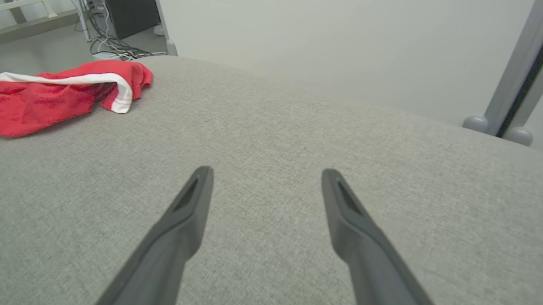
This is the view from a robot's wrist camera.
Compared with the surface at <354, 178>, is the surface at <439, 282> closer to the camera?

yes

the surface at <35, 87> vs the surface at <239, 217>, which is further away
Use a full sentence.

Between the surface at <35, 87> and the surface at <239, 217>, the more distant from the lens is the surface at <35, 87>.

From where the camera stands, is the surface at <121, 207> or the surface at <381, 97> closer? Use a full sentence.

Of the surface at <121, 207> and the surface at <381, 97>, the one in front from the camera's view is the surface at <121, 207>.

